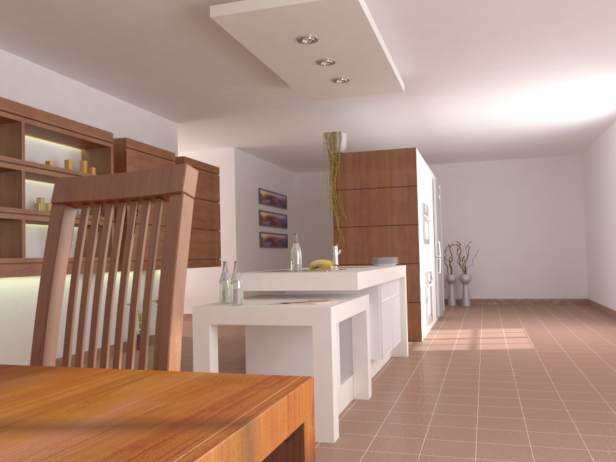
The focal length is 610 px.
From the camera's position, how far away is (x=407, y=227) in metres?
6.30

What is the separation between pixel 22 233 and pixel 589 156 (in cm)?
841

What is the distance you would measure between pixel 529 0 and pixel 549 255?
23.6ft

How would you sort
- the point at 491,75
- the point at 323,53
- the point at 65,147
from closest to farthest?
1. the point at 323,53
2. the point at 65,147
3. the point at 491,75

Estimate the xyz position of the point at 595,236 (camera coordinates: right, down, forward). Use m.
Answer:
(4.33, 0.08, 9.24)

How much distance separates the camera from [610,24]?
440 cm

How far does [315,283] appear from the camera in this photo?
3.43 metres

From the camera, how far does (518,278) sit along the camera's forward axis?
34.3 ft

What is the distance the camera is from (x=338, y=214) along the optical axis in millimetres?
6512

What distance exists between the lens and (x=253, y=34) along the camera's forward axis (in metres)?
3.98

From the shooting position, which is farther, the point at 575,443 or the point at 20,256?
the point at 20,256

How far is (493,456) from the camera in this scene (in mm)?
2667

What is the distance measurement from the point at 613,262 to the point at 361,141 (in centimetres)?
369

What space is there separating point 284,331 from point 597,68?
3898 millimetres

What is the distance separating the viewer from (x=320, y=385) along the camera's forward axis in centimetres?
291

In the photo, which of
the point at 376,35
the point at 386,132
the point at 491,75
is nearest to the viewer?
the point at 376,35

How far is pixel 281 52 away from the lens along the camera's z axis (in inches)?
171

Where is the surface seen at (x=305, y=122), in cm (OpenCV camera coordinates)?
(-3, -130, 726)

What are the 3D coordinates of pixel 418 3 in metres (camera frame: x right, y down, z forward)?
(0.71, -1.46, 3.92)

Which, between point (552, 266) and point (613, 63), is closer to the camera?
point (613, 63)

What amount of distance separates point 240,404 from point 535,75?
5.65 meters

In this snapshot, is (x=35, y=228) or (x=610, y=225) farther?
(x=610, y=225)

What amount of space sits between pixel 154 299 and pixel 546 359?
3.90 metres
